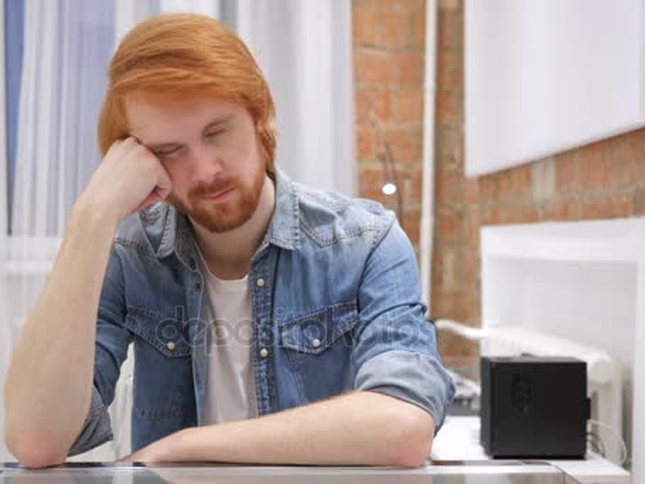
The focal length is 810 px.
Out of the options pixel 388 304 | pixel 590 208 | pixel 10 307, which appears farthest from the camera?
pixel 10 307

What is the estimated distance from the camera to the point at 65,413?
0.99 metres

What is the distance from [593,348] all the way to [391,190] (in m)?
1.04

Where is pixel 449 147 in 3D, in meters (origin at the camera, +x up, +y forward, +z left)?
(0.35, 3.04, -0.47)

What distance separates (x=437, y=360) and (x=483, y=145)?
1.63 meters

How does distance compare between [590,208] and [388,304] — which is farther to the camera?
[590,208]

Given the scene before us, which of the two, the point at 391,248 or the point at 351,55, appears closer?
the point at 391,248

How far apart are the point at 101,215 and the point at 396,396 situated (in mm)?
463

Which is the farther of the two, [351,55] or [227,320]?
[351,55]

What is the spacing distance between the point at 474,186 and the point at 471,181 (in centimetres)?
4

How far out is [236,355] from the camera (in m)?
1.29

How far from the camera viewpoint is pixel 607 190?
186 centimetres

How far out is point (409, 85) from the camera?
9.79 feet

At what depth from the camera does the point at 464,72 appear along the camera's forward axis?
297 cm

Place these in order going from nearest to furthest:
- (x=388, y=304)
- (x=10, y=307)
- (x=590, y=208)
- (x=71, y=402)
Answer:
1. (x=71, y=402)
2. (x=388, y=304)
3. (x=590, y=208)
4. (x=10, y=307)

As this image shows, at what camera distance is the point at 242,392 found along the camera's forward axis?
1303 millimetres

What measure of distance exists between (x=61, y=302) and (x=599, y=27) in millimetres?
1302

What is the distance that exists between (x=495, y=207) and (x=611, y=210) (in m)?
0.82

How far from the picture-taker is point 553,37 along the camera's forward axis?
205cm

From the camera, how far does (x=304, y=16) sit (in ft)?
8.89

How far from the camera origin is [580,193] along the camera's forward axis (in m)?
2.01

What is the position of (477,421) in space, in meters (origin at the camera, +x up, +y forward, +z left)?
(-0.46, 2.13, -0.40)

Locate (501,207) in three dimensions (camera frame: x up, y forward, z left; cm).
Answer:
(11, 260, -57)
